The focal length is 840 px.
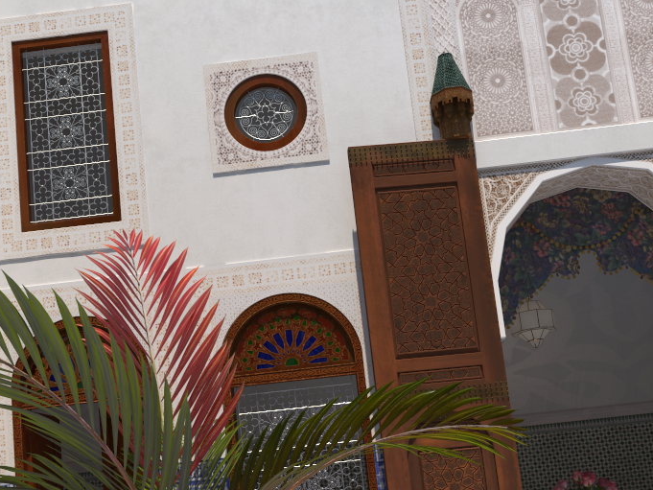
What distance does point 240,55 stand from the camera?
4242 mm

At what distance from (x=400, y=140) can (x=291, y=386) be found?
8.24 feet

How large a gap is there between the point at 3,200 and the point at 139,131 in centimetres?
72

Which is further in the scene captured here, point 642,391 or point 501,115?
point 642,391

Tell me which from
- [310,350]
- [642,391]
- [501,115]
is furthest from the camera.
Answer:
[642,391]

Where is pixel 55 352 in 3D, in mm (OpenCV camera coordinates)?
(-784, 305, 2387)

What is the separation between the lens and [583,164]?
4032 millimetres

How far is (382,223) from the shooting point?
3846 millimetres

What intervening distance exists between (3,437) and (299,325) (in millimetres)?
1434

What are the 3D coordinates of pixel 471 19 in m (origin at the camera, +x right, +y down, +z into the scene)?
(0.68, -1.04, 4.27)

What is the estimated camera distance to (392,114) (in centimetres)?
413

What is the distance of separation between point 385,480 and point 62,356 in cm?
165

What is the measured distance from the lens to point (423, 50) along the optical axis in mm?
4230

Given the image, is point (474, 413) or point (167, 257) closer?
point (474, 413)

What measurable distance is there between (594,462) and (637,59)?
9.51 feet

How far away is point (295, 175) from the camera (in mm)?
4040

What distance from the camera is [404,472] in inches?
137

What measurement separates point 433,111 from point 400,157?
0.94 ft

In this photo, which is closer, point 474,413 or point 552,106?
point 474,413

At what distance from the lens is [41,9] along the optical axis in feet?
14.2

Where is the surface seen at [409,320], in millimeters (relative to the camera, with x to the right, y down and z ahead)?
(367, 333, 3713)

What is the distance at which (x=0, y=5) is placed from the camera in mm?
4352

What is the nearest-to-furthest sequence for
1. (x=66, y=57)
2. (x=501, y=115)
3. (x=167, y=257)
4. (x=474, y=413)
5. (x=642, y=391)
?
(x=474, y=413), (x=167, y=257), (x=501, y=115), (x=642, y=391), (x=66, y=57)
